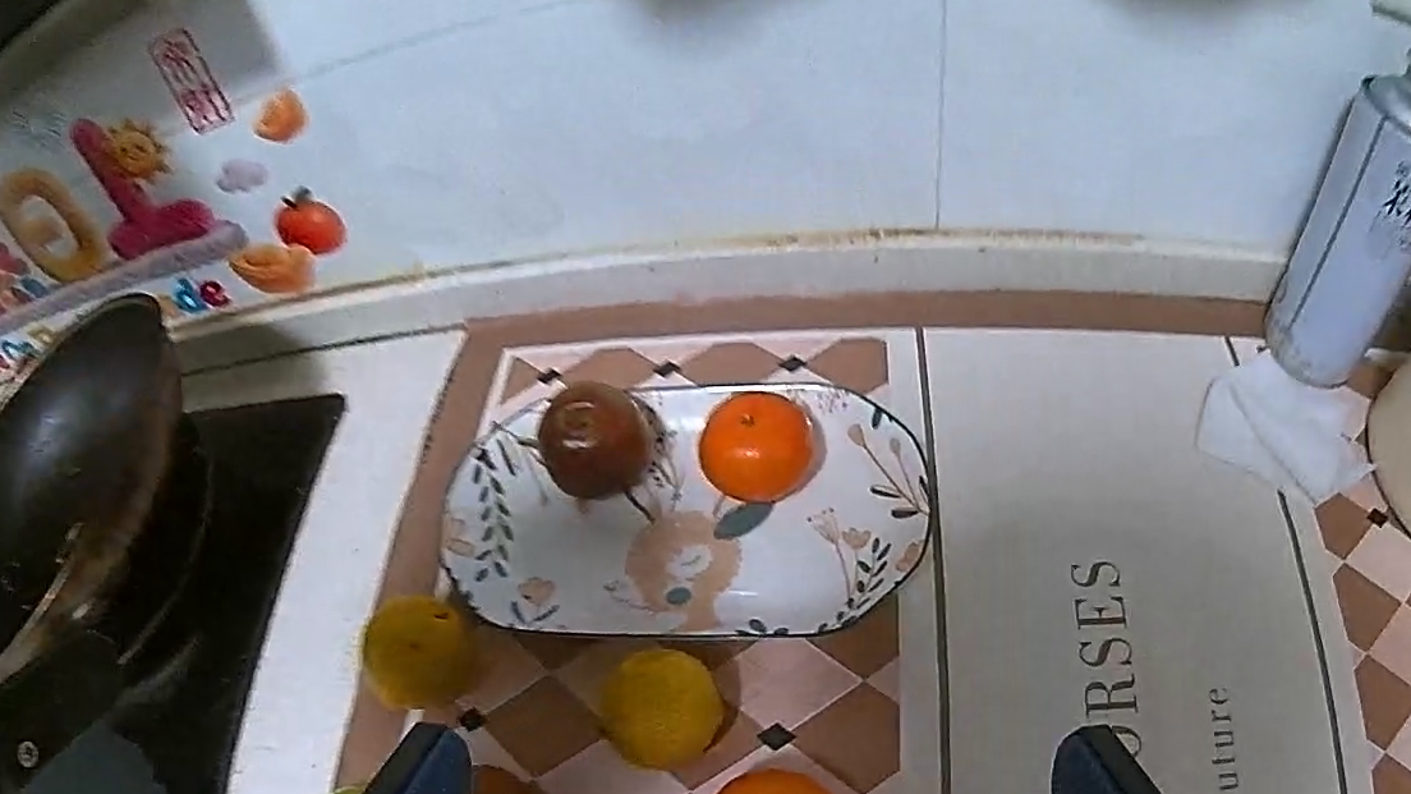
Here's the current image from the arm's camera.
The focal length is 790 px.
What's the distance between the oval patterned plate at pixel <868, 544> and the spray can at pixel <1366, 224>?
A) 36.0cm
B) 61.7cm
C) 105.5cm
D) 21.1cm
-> A) 36.0cm
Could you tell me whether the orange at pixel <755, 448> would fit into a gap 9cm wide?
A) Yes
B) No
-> A) Yes
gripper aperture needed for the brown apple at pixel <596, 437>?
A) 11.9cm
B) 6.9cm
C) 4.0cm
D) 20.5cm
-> B) 6.9cm
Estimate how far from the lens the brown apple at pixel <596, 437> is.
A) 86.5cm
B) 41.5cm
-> B) 41.5cm
